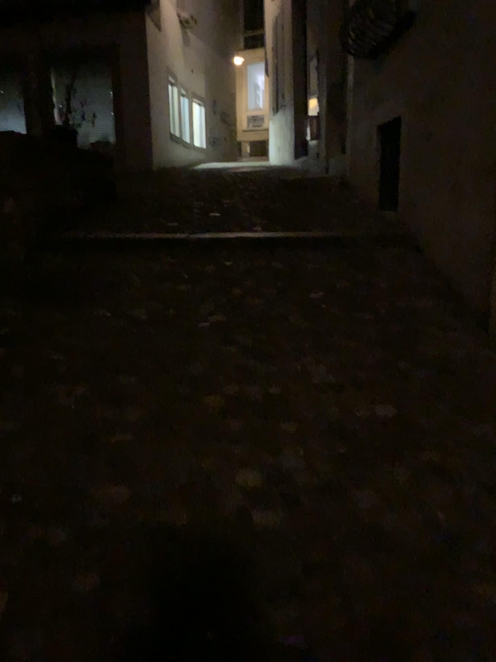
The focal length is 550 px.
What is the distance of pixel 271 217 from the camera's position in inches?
192

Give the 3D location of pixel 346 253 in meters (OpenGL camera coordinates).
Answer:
(0.71, 0.50, -3.95)

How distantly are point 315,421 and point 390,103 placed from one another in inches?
136

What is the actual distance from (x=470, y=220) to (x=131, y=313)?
6.14ft

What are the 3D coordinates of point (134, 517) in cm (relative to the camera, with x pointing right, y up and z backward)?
(-34, -58, -166)

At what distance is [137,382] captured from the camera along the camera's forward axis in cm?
234

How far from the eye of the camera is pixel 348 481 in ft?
5.94

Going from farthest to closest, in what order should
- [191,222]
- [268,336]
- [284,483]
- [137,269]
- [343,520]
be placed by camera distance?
[191,222] > [137,269] > [268,336] > [284,483] > [343,520]

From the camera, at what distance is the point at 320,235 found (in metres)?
4.34

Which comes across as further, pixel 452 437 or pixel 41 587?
pixel 452 437

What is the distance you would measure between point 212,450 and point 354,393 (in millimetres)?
675

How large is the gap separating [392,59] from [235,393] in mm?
3524

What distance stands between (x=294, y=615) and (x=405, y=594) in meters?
0.30

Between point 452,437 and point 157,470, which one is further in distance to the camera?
point 452,437

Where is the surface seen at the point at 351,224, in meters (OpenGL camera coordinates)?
(0.87, 0.82, -4.60)

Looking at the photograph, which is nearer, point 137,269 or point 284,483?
point 284,483

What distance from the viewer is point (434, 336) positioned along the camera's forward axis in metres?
2.70

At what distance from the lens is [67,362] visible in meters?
2.50

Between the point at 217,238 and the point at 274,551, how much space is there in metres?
3.09

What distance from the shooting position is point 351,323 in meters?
2.88

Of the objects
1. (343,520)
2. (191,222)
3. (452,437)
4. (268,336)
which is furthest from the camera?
(191,222)

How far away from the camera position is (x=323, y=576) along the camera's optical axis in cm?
148

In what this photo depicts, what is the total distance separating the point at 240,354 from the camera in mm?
2600
